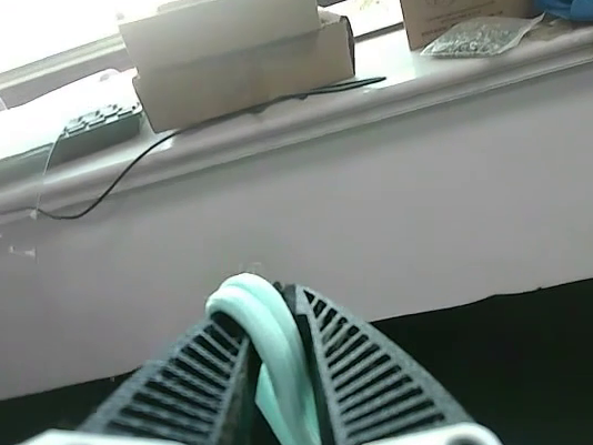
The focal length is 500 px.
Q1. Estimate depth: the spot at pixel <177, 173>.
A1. 433 mm.

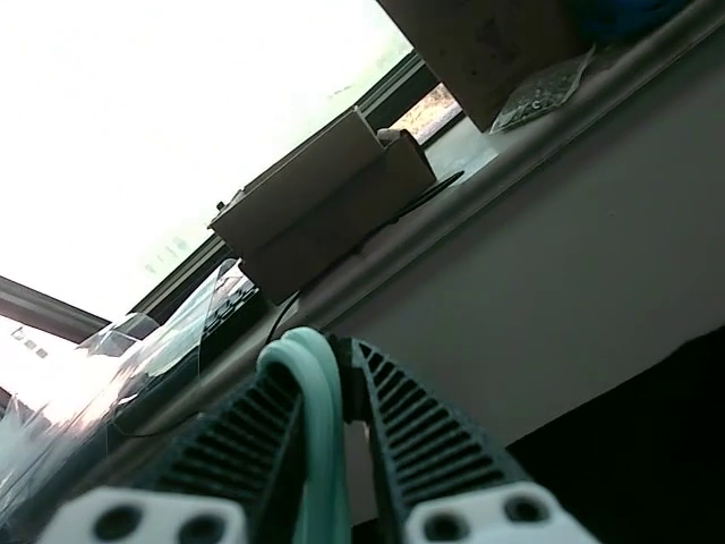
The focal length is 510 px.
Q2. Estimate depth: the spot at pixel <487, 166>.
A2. 373 mm.

